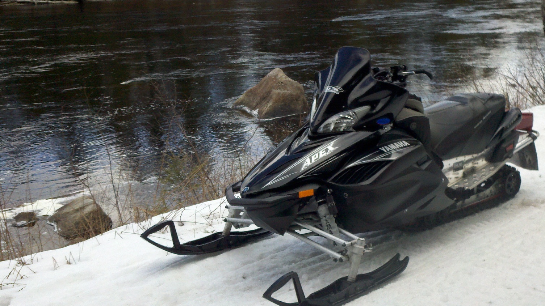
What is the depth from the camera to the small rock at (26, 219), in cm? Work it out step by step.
Opposite edges: (13, 219), (37, 219)
Real size parallel to the image plane ≈ 23.3 cm
Size in the image = 37 - 13 = 24 px
Focal length ≈ 700 px
Distance = focal length × real size / size in the image = 700 × 23.3 / 24 = 679.6 cm
